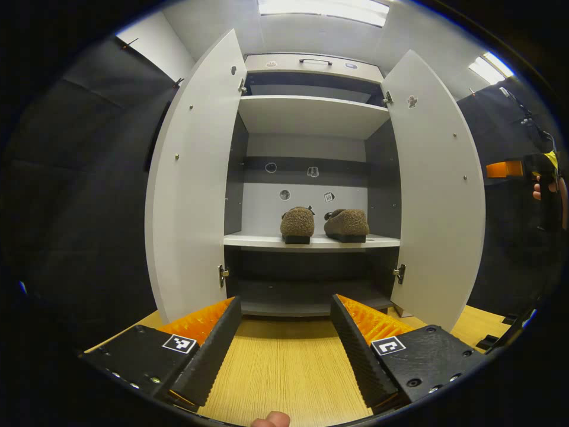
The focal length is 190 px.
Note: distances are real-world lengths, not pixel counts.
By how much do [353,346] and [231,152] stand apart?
0.553 meters

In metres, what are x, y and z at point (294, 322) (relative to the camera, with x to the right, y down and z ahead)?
(0.030, 0.440, 0.569)

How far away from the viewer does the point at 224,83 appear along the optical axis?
31.3 centimetres

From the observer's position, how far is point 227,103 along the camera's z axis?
0.366 m

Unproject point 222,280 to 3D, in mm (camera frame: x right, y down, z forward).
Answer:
(-160, 194, 439)

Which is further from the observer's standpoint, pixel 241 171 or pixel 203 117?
pixel 241 171

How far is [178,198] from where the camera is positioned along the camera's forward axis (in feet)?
0.763

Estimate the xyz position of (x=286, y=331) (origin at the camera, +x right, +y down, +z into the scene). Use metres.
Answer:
(0.002, 0.441, 0.515)

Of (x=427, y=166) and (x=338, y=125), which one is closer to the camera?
(x=427, y=166)

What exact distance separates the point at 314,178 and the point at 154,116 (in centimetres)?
95.4

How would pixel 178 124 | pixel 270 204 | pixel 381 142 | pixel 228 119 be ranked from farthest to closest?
pixel 270 204
pixel 381 142
pixel 228 119
pixel 178 124

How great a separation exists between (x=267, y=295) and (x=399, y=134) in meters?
0.693

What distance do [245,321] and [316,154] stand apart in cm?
76.7

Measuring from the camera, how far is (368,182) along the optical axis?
27.63 inches

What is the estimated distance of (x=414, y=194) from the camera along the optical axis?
368 millimetres

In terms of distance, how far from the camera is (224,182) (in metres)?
0.440

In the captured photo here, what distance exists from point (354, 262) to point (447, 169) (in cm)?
57.9

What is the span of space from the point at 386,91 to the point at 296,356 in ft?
3.085

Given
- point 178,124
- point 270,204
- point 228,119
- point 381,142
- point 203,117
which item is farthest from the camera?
point 270,204

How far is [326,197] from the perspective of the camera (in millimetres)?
731

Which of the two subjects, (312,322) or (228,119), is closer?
(228,119)

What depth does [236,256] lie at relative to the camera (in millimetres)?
627

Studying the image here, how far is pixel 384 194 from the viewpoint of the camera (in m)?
0.557
